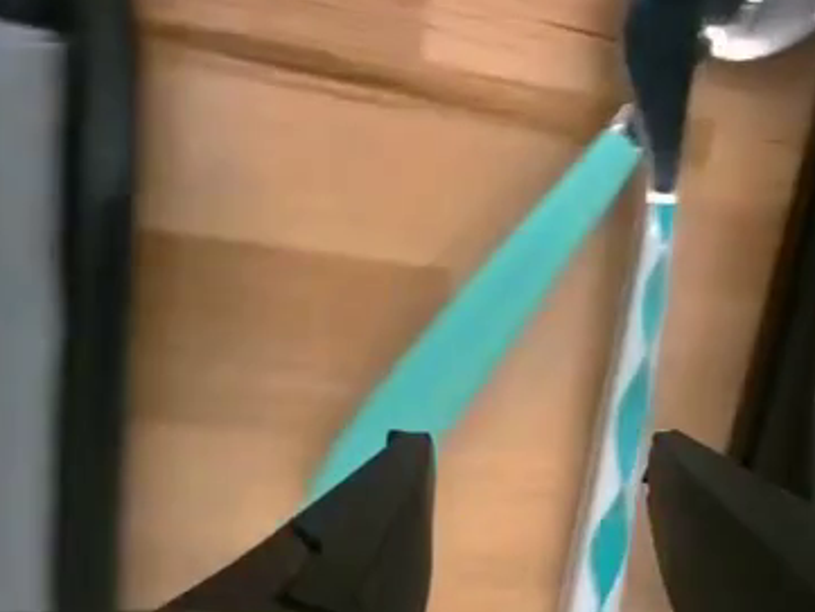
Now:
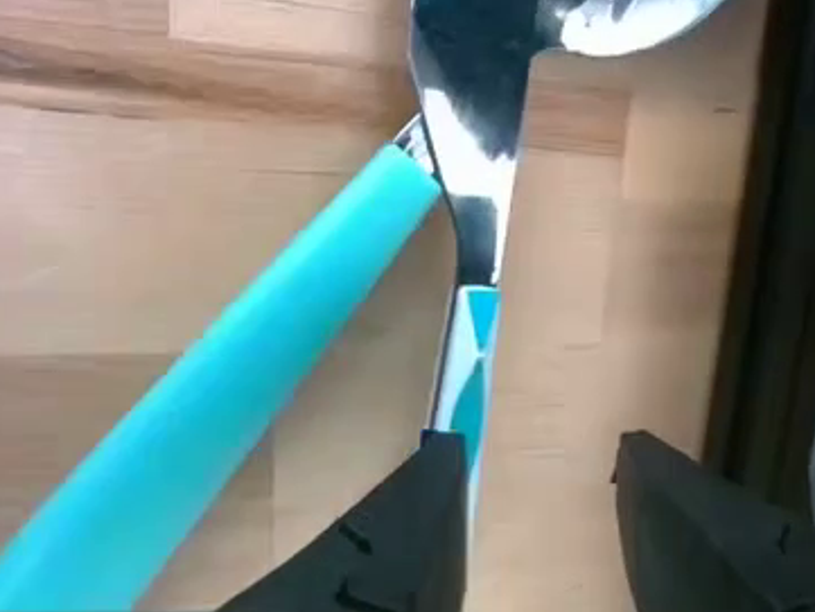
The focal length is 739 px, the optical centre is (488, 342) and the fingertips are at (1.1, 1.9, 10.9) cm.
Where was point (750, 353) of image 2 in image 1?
[785, 323]
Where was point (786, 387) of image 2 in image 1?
[806, 343]
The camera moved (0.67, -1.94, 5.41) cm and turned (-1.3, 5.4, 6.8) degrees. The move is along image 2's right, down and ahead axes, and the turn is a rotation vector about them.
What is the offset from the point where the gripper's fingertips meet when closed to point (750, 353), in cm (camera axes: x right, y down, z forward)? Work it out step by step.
Same point in image 1: (785, 323)
Lens distortion: small
Corrected for the turn = (785, 323) rotated by (1.3, -5.4, -6.8) degrees = (702, 277)
Shift in y = 277 − 353 = -76 px
Pixels from centre = 277 − 342 = -65 px
Depth = (focal length × move down − pixels from centre × move ahead) ÷ shift = (739 × (-1.94) − (-65) × 5.41) ÷ (-76) = (-1433.66 − (-351.65)) ÷ (-76) = -1082.01 ÷ (-76) = 14.2 cm
Right of the camera = (x − centre x) × depth ÷ focal length = (750 − 488) × 14.2 ÷ 739 = 5.0 cm
Down from the camera = (y − centre y) × depth ÷ focal length = (353 − 342) × 14.2 ÷ 739 = 0.2 cm
From the fingertips = (right, down, depth) − fingertips = (5.0, 0.2, 14.2) − (1.1, 1.9, 10.9) = (3.9, -1.7, 3.3) cm
Is that point where the fingertips would close? no
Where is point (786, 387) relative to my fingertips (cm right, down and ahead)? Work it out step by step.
Same point in image 1: (806, 343)
Lens distortion: small
Corrected for the turn = (806, 343) rotated by (1.3, -5.4, -6.8) degrees = (724, 294)
Shift in y = 294 − 387 = -93 px
Pixels from centre = 294 − 342 = -48 px
Depth = (focal length × move down − pixels from centre × move ahead) ÷ shift = (739 × (-1.94) − (-48) × 5.41) ÷ (-93) = (-1433.66 − (-259.68)) ÷ (-93) = -1173.98 ÷ (-93) = 12.6 cm
Right of the camera = (x − centre x) × depth ÷ focal length = (786 − 488) × 12.6 ÷ 739 = 5.1 cm
Down from the camera = (y − centre y) × depth ÷ focal length = (387 − 342) × 12.6 ÷ 739 = 0.8 cm
From the fingertips = (right, down, depth) − fingertips = (5.1, 0.8, 12.6) − (1.1, 1.9, 10.9) = (4.0, -1.1, 1.7) cm
Is that point where the fingertips would close? no
